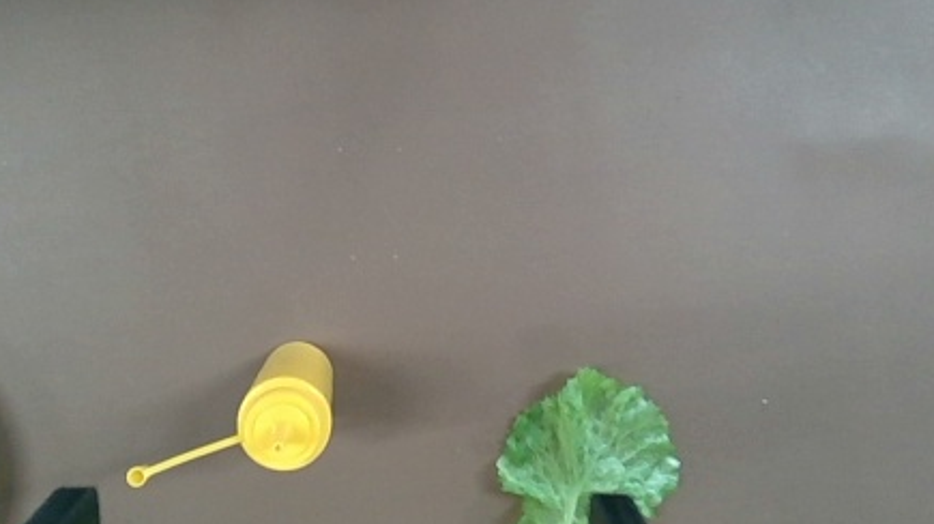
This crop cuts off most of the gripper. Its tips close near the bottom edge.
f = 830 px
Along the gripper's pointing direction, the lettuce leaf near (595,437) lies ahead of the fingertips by 38.1 cm.
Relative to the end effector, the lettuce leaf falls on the right.
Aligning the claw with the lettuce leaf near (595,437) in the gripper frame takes 14.1 cm right and 13.8 cm down.
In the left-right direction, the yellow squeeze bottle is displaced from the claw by 4.8 cm left.
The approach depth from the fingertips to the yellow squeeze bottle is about 24.1 cm.
